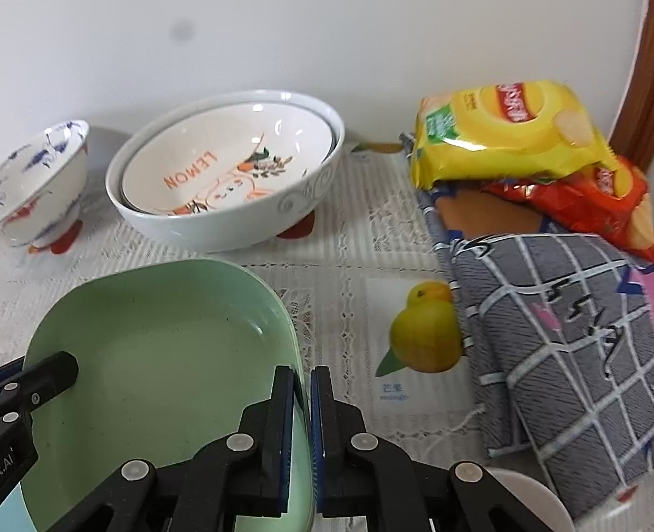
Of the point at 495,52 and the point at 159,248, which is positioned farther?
the point at 495,52

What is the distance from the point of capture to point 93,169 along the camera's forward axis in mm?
352

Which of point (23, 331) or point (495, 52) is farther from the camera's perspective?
point (495, 52)

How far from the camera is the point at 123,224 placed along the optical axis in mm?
284

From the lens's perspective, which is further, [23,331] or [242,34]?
[242,34]

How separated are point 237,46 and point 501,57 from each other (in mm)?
286

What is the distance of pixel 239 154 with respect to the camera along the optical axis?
31.7cm

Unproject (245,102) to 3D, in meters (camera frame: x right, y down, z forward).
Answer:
(-0.079, -0.168, 0.307)

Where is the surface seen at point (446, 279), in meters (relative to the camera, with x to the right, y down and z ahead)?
(0.087, 0.009, 0.234)

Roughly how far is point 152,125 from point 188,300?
22.6 centimetres

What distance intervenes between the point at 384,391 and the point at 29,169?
462mm

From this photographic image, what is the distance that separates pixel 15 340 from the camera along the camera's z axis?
19.8 centimetres

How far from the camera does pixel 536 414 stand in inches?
5.02

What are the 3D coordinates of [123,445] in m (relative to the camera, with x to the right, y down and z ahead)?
(-0.096, 0.084, 0.121)

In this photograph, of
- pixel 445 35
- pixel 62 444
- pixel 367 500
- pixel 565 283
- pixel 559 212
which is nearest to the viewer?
pixel 367 500

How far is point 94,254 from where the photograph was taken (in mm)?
259

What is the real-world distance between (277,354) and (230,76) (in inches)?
11.91

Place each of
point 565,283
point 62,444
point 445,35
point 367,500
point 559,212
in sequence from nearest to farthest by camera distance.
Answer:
point 367,500 → point 62,444 → point 565,283 → point 559,212 → point 445,35

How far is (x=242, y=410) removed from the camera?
0.130 metres

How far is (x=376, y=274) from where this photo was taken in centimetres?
23.7

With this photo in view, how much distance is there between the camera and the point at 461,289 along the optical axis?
0.205m

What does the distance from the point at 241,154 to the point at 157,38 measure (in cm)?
16.5

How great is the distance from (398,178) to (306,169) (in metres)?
0.094
